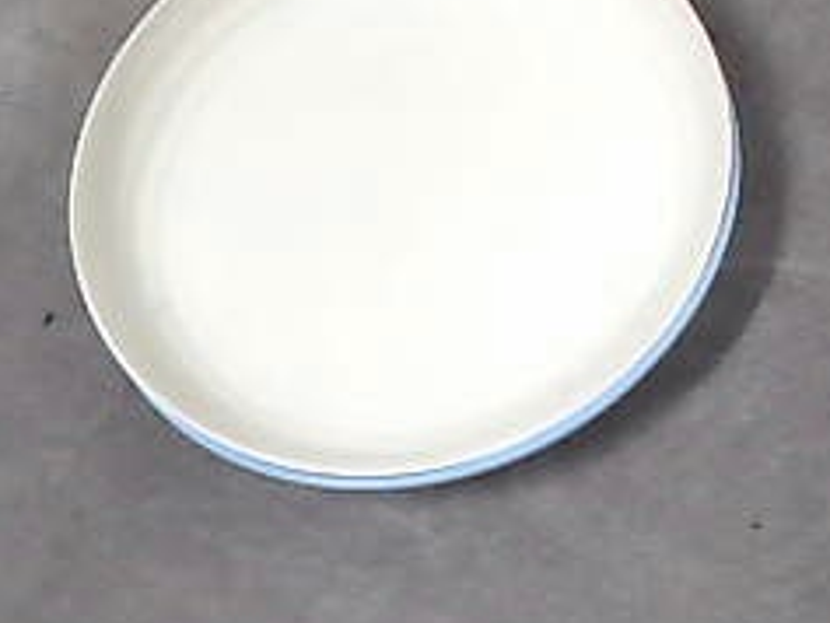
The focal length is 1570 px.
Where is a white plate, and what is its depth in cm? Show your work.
Pixel: (400, 169)
Edges: (102, 335), (706, 33)
Size in the image = √((706 - 102)² + (335 - 33)²) = 675 px
Actual size ≈ 20.0 cm
Distance from the camera = focal length × actual size / size in the image = 1570 × 20.0 / 675 = 46.5 cm
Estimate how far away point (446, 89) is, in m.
0.506
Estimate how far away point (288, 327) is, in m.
0.487
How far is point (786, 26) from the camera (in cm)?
49.3
